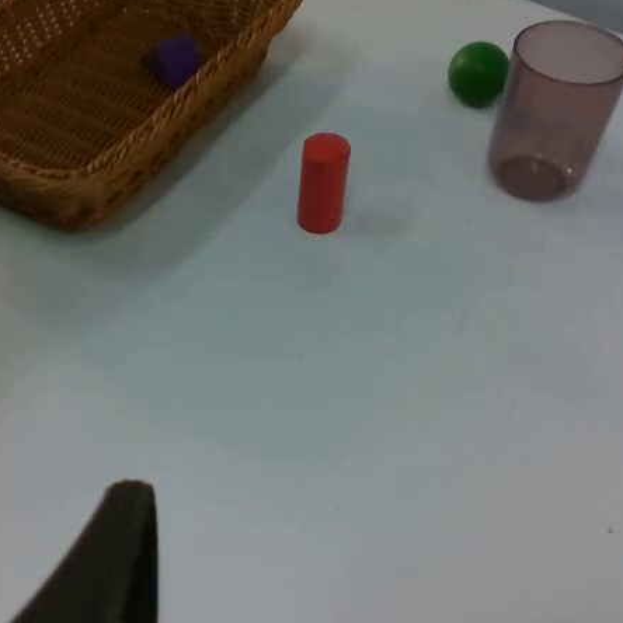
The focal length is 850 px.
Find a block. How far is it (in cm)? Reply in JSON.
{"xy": [176, 59], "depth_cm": 64.4}
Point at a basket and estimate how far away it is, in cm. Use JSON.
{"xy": [73, 181], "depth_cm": 49.9}
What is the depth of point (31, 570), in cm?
41.5
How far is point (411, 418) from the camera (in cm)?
46.5
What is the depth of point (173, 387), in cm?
48.3
